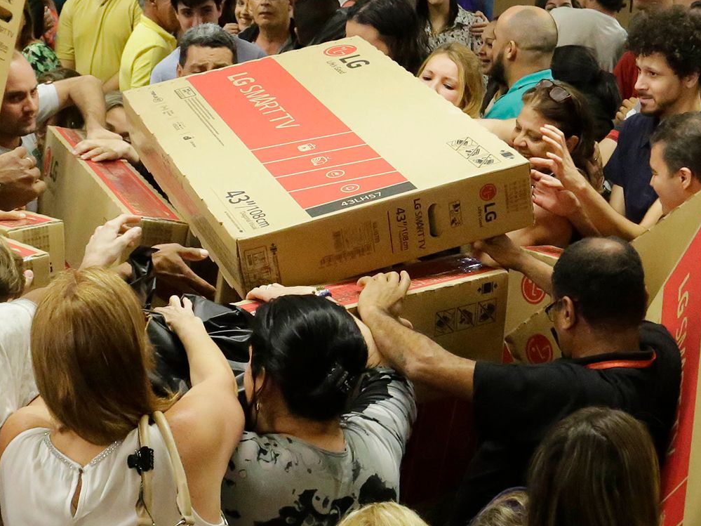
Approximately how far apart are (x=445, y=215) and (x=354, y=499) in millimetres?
804

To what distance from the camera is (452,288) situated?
2.98m

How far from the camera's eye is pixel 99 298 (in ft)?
6.61

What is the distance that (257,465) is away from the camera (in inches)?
92.4

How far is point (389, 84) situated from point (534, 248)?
0.54m

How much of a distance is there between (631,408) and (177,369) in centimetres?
87

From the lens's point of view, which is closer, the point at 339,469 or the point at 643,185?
the point at 339,469

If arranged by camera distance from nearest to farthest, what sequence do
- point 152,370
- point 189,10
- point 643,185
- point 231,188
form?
point 152,370 < point 231,188 < point 643,185 < point 189,10

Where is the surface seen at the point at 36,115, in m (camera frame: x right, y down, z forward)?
(-0.96, -0.45, 4.18)

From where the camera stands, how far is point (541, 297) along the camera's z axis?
321 centimetres

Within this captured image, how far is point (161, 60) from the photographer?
4960 millimetres

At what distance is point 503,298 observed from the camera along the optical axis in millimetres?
3101

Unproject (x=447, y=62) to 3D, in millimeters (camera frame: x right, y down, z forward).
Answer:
(297, -617, 4333)

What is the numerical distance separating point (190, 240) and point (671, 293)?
1.15 metres

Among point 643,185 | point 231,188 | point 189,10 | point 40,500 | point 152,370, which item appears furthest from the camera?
point 189,10

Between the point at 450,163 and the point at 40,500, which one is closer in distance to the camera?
the point at 40,500

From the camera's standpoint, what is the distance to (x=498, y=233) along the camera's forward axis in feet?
10.1

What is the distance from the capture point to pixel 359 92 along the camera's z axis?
3.36 m

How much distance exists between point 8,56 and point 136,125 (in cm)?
62

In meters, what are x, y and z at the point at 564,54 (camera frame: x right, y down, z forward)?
(0.68, -0.66, 4.46)

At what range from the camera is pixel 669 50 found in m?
3.90

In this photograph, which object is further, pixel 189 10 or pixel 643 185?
pixel 189 10

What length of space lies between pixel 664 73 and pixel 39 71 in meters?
2.49
